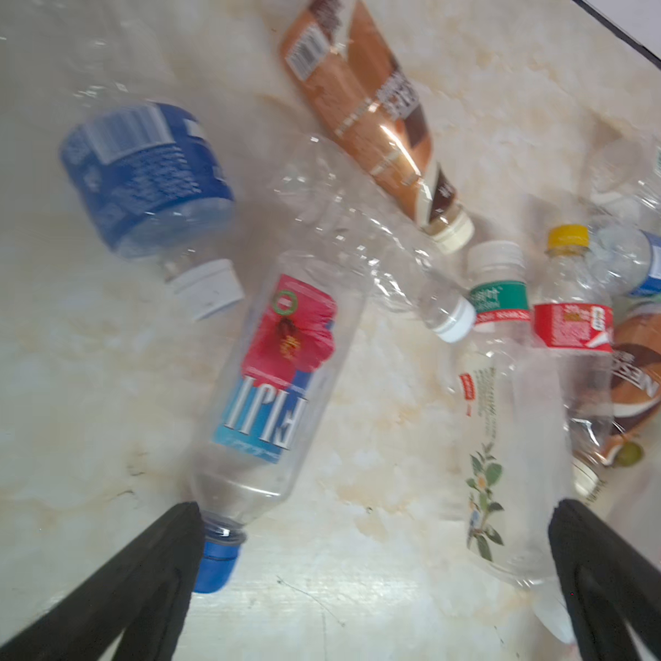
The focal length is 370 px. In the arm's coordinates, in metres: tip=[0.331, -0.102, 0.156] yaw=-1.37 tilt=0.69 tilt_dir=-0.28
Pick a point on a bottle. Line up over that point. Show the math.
Bottle: pixel (516, 442)
Where the gripper would land: (300, 450)
Gap right in the picture ~ 0.132 m
Gap up in the picture ~ -0.005 m, after correcting for the viewing angle (in raw pixels, the point is above the landing spot)
Picture right, in the arm's axes = (cos(yaw), sin(yaw)) = (cos(-1.37), sin(-1.37)) = (0.199, -0.980)
Picture up, in the arm's axes = (-sin(yaw), cos(yaw)) = (0.980, 0.199)
Move = gap right * picture right + gap up * picture up = 0.132 * (0.199, -0.980) + (-0.005) * (0.980, 0.199) = (0.021, -0.130) m
Goal = tip + move = (0.331, -0.102) + (0.021, -0.130) = (0.352, -0.232) m
Distance to move = sqrt(0.021**2 + (-0.130)**2) = 0.132 m
Lined up before the move (within 0.02 m)? 0.132 >= 0.02, so no
